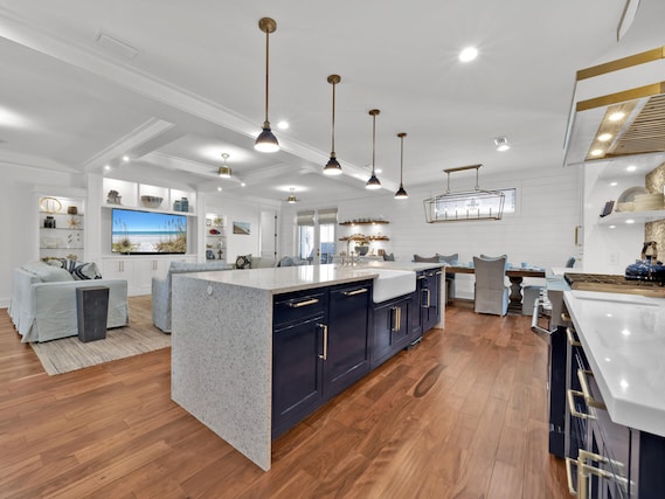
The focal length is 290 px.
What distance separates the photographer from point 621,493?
63cm

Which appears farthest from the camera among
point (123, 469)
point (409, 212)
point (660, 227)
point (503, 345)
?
point (409, 212)

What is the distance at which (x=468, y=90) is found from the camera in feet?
10.0

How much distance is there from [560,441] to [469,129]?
3.59m

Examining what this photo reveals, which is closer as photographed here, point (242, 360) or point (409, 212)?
point (242, 360)

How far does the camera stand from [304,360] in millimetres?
1846

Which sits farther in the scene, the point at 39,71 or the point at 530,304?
the point at 530,304

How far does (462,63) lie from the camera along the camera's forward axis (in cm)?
262

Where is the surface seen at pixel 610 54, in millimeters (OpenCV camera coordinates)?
(2244, -1585, 2500)

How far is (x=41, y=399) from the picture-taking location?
212cm

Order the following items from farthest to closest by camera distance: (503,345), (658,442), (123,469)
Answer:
1. (503,345)
2. (123,469)
3. (658,442)

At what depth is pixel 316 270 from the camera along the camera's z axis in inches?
111

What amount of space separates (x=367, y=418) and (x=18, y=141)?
648 cm

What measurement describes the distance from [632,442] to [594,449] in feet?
1.86

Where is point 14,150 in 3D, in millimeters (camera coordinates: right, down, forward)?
(-5584, -1742, 4829)

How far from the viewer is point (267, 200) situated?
9744mm

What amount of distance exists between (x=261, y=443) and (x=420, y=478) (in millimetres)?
859

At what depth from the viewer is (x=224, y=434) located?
5.86ft

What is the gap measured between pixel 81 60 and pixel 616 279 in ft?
14.2

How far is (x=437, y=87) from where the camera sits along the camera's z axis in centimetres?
299

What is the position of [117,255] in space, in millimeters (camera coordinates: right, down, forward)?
(-4800, 128, 6249)

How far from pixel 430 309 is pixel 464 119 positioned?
8.02 ft
